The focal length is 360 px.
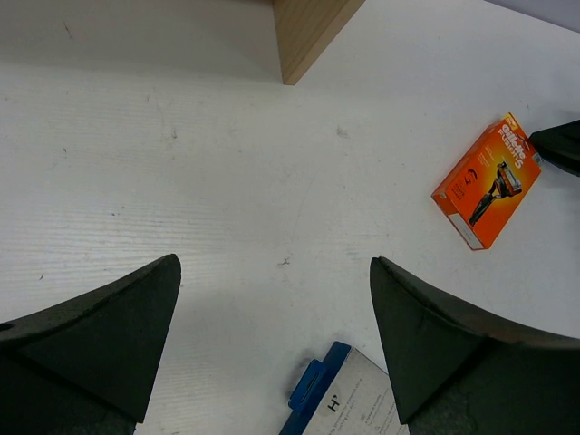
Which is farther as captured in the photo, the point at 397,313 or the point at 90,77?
the point at 90,77

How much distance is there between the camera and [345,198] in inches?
16.38

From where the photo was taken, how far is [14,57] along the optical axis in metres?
0.308

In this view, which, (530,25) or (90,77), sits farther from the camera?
(530,25)

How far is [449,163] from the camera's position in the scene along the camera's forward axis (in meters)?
0.489

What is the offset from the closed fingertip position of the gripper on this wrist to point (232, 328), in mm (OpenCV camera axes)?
(-49, 87, 196)

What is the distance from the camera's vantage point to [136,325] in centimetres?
10.8

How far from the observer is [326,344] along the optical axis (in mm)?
380

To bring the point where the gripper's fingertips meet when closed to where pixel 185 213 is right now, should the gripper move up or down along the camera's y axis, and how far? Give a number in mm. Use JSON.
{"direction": "up", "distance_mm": 25}

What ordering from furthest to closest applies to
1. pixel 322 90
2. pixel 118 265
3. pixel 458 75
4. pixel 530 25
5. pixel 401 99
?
pixel 530 25, pixel 458 75, pixel 401 99, pixel 322 90, pixel 118 265

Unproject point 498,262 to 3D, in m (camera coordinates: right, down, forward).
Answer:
(0.297, 0.057, 0.497)

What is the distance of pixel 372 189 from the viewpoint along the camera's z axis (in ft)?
1.418

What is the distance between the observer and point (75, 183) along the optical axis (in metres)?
0.312

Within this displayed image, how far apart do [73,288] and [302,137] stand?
272mm

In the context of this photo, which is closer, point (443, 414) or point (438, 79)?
point (443, 414)

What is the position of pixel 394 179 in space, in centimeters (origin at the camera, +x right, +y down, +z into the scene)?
(13.4, -5.2, 44.8)

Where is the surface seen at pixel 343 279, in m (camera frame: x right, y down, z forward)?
(0.061, 0.065, 0.400)

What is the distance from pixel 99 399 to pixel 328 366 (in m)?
0.303

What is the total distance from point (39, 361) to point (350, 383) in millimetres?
327

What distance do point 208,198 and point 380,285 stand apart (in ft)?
0.828

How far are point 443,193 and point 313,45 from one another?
243 mm

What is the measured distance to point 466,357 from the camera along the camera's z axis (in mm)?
71

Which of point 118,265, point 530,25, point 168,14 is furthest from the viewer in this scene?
point 530,25

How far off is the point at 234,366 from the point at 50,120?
0.916 feet

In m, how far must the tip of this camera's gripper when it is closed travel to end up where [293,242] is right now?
0.234

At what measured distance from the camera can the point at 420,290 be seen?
10.3 centimetres

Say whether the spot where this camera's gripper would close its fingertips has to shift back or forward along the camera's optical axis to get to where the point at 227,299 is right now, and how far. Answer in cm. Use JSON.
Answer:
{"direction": "forward", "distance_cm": 19.8}
